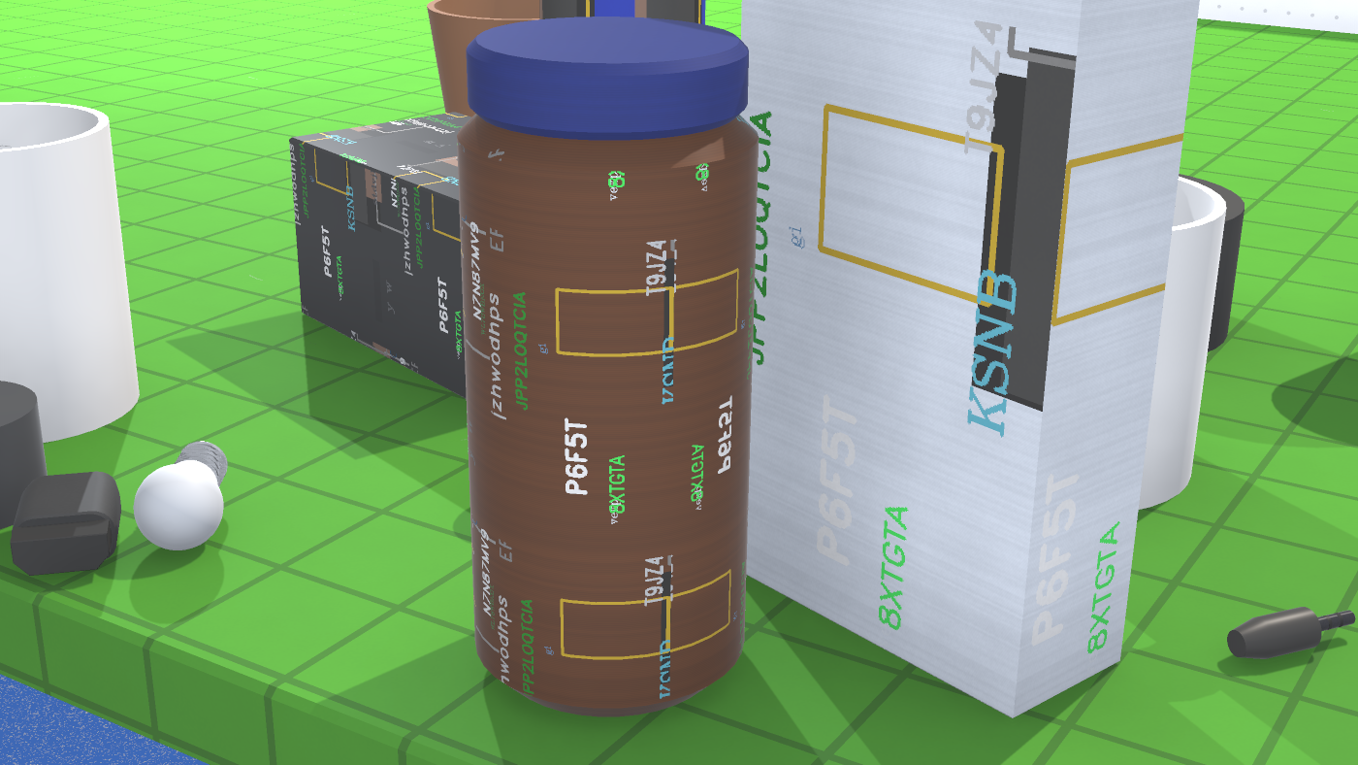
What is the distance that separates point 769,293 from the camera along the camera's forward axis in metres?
0.413

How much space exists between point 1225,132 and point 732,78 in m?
0.660

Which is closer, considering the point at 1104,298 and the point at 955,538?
the point at 1104,298

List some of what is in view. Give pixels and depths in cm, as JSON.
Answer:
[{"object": "mug", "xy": [63, 268], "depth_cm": 50.9}, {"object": "bulb", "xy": [182, 498], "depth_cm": 44.3}]

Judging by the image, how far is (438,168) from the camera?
0.571m

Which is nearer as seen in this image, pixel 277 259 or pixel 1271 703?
pixel 1271 703

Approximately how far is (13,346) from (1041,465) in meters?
0.312

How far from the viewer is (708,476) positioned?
0.364 m

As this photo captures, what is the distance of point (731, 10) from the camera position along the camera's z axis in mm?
1296

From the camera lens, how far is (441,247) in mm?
546

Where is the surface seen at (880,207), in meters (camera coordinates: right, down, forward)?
(0.044, -0.039, 0.378)

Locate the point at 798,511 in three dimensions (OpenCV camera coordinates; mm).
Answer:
(30, 32, 423)

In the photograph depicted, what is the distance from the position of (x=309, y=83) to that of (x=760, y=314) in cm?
67.3

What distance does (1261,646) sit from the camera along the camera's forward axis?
403 millimetres

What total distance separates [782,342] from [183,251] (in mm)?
374

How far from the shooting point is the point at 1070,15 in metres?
0.327

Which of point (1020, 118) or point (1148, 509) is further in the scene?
point (1148, 509)

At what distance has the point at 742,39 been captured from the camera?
39.9 centimetres
